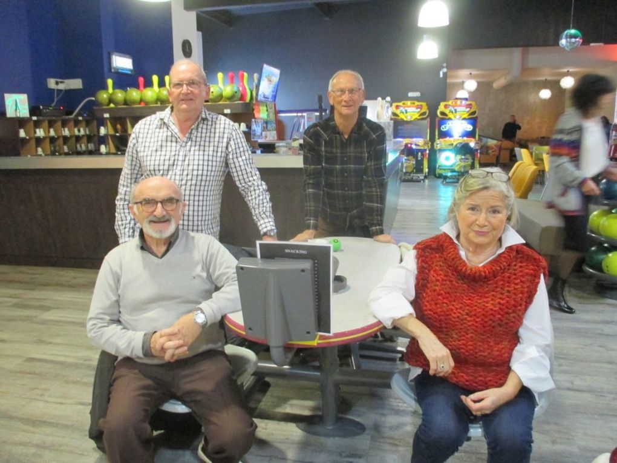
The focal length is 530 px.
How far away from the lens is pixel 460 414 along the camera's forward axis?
171cm

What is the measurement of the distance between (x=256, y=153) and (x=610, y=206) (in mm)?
3073

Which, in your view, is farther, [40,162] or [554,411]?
[40,162]

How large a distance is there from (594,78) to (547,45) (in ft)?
30.5

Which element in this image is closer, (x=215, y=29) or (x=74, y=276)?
(x=74, y=276)

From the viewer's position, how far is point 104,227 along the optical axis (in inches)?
204

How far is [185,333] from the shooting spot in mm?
1889

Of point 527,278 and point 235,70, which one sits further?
point 235,70

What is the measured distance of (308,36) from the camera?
1258cm

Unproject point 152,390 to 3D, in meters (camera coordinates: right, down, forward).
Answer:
(-0.57, 0.58, 1.93)

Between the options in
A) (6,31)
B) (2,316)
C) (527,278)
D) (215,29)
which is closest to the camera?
(527,278)

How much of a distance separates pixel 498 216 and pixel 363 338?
0.60m

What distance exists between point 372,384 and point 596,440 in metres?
1.06

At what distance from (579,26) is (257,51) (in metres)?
7.27

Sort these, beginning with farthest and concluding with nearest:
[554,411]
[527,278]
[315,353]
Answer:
[315,353]
[554,411]
[527,278]

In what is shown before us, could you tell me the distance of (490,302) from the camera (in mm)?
1688

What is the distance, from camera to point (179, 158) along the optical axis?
8.35 ft

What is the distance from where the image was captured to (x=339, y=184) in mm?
3086

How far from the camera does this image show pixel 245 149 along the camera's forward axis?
2.71 metres

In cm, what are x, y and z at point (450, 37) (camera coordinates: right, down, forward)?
(327, -445, 1205)

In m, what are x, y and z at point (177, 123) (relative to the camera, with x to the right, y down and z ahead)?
(-0.64, -0.53, 2.56)

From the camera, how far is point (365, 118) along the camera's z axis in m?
3.01

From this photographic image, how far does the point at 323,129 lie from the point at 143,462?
1.94 m
